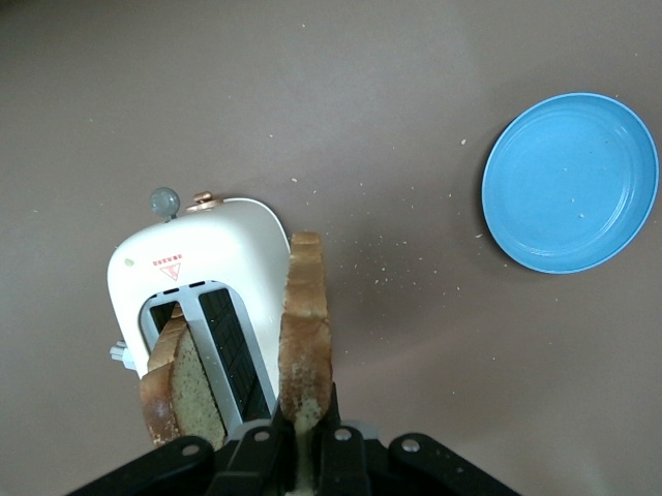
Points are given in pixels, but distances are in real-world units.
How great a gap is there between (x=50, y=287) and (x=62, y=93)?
225 mm

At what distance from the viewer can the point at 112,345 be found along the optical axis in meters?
0.493

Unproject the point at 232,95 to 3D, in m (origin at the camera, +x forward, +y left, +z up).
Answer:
(0.438, 0.112, 0.172)

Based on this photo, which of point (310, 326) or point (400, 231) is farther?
point (400, 231)

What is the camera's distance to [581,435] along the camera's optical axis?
53.0cm

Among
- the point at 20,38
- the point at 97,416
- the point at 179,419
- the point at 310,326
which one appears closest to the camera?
the point at 310,326

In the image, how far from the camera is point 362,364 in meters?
0.505

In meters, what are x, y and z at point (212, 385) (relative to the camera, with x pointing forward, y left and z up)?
(0.332, 0.101, -0.111)

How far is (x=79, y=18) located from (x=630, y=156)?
2.027 ft

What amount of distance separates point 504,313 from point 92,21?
0.570m

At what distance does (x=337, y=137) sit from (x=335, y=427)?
374 mm

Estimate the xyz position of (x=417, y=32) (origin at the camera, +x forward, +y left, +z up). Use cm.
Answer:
(42.8, -8.9, 23.7)

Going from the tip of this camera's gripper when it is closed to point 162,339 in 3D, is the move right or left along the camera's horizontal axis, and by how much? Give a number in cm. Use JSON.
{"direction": "left", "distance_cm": 11.9}

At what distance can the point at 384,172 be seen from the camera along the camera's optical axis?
45.7 centimetres

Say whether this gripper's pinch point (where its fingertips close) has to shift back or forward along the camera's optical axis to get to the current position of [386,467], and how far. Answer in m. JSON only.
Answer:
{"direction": "back", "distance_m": 0.056}

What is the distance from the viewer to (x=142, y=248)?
30.5 cm

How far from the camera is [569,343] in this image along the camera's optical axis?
1.652 ft

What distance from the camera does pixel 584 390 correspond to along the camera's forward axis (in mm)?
517

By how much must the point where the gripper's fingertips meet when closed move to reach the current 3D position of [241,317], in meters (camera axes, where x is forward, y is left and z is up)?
(0.155, 0.064, 0.010)

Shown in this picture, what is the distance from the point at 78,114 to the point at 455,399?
1.848 feet

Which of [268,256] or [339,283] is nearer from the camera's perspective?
[268,256]

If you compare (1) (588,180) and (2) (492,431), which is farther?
(2) (492,431)

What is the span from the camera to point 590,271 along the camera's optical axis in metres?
0.485

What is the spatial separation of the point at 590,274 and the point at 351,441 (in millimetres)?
483

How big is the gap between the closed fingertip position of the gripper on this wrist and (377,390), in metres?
0.372

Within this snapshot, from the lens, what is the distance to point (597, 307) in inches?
19.46

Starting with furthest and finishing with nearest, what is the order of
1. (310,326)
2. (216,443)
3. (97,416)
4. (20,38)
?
(97,416), (20,38), (216,443), (310,326)
